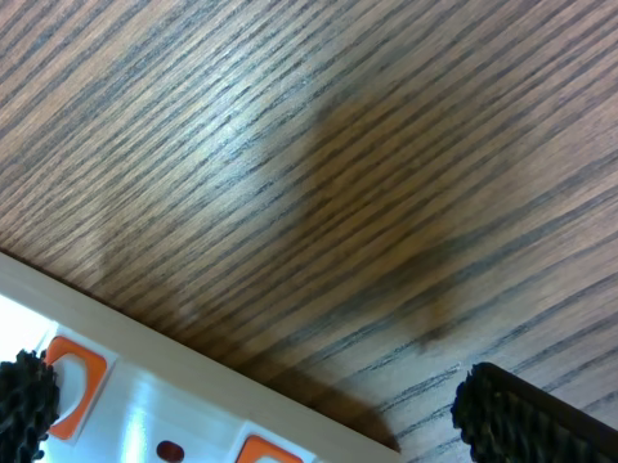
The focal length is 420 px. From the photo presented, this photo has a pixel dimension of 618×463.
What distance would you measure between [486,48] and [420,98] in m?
0.017

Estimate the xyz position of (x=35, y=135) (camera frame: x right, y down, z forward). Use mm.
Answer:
(-74, -26, 105)

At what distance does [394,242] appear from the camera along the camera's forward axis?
0.108 m

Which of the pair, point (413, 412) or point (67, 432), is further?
point (413, 412)

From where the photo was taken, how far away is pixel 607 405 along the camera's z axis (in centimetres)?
11.6

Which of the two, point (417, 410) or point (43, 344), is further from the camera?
point (417, 410)

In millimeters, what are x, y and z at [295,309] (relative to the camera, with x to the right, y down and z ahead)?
(-4, 21, 113)

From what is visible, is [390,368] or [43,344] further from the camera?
[390,368]

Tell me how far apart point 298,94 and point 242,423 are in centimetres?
8.1

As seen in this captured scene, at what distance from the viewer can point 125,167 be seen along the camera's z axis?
0.106 m

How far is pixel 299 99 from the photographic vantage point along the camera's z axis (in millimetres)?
101

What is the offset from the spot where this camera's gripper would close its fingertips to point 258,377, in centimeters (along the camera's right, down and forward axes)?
(-0.5, 0.7, 2.3)

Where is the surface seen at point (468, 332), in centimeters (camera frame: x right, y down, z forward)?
(4.1, 2.6, 11.3)

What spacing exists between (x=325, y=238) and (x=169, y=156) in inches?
1.79

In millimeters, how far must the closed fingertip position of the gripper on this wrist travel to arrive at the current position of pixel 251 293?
26

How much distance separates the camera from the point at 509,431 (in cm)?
8.5

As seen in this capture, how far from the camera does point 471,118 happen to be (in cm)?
10.1

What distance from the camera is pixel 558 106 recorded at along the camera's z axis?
0.100m

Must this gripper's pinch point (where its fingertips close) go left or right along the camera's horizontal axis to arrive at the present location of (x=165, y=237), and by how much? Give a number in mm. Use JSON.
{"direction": "left", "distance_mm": 29}

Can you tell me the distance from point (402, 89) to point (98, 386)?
0.332 ft

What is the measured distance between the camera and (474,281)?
0.360 feet

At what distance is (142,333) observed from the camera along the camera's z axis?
0.110 meters

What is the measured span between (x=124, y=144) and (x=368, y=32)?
6.7cm
